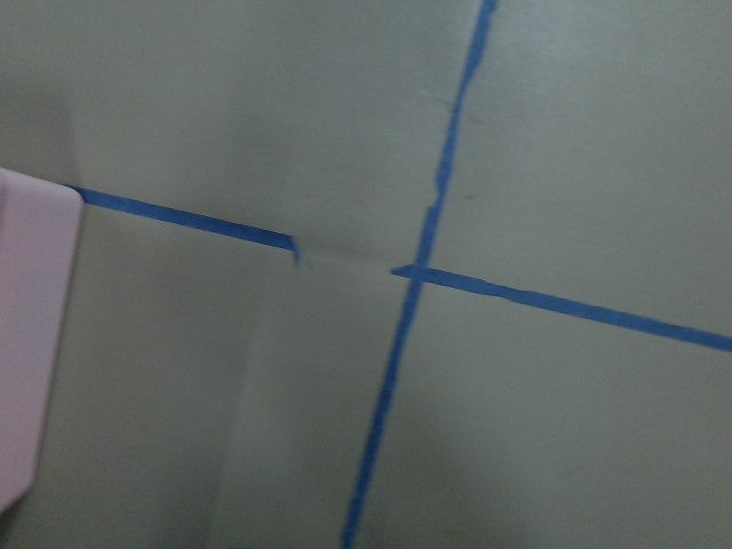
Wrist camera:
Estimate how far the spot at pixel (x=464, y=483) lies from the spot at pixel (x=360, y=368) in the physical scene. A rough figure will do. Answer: 11 centimetres
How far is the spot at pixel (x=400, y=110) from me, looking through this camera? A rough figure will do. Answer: 35 centimetres
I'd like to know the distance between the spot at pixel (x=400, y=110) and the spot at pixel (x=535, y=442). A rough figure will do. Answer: 24 centimetres
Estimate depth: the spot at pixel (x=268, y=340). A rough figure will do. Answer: 37 centimetres
